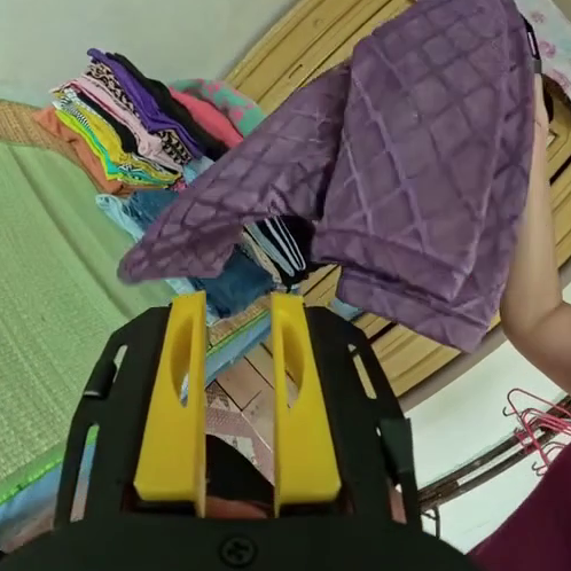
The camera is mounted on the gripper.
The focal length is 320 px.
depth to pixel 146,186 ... 1242 millimetres.
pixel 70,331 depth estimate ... 579 millimetres.
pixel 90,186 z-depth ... 973 millimetres.
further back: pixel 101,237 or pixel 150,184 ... Pixel 150,184.
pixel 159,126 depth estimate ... 1008 millimetres.
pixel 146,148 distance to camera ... 1034 millimetres.
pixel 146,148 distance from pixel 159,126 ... 94 millimetres.
